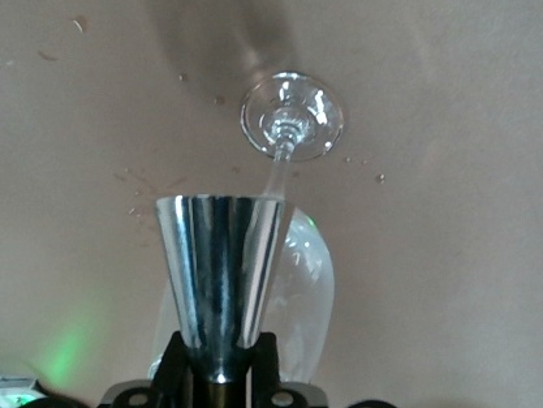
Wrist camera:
What's the depth of the cup @ column 222, row 270 in this frame?
about 13 cm
I need to know if point column 389, row 18 is closer than 23 cm to the camera.
no
The cup @ column 222, row 270 to point column 107, row 344, how far?
about 53 cm
Which is closest to the camera between point column 185, row 213 and point column 378, row 287?
point column 185, row 213
Who is nearer to the camera, point column 459, row 351 or point column 107, row 344?
point column 459, row 351
Need depth of point column 93, row 220 from the camera.
about 45 cm
Judge whether point column 153, row 265 lies more than 100 cm away from the camera.
no
How far apart are point column 459, row 351 and point column 93, row 220 in real space, point to point?
about 36 cm
